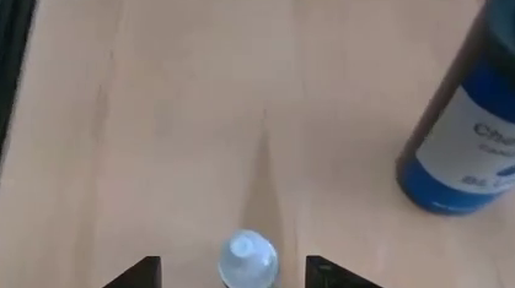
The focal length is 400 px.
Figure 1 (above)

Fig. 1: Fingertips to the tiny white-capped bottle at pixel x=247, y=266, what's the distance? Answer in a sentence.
Measured at the fingertips, my distance to the tiny white-capped bottle at pixel x=247, y=266 is 3mm.
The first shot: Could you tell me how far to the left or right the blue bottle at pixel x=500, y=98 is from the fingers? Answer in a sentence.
Measured sideways from the fingers, the position of the blue bottle at pixel x=500, y=98 is 57mm to the right.
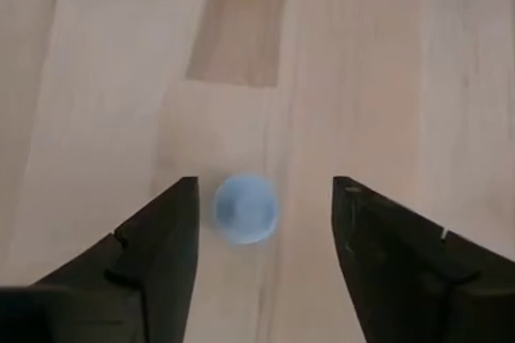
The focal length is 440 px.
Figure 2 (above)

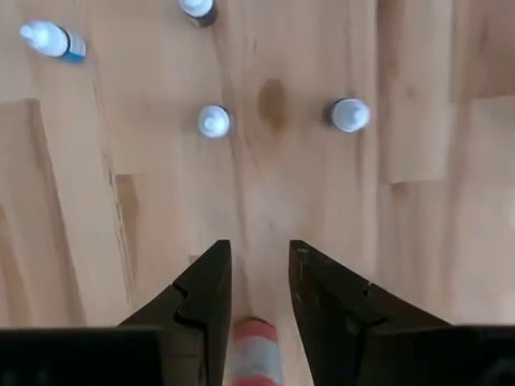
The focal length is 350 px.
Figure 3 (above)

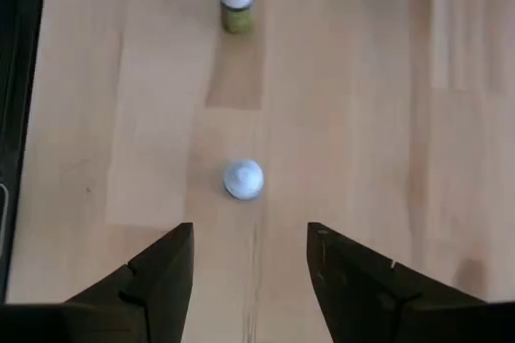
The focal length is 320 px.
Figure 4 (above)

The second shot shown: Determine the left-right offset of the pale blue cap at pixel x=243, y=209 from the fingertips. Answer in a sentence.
The lateral move that lines the hand up with the pale blue cap at pixel x=243, y=209 is 6mm to the left.
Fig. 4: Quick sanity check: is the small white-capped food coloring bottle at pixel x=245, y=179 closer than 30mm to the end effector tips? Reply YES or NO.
NO
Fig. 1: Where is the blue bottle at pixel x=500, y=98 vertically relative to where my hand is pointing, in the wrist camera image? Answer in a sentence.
Measured in the wrist cam image, the blue bottle at pixel x=500, y=98's vertical distance from the end effector's aim line is 47mm up.
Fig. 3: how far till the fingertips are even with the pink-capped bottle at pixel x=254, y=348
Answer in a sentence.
The forward offset of the pink-capped bottle at pixel x=254, y=348 from the gripper's fingertips along the approach axis is 81mm.
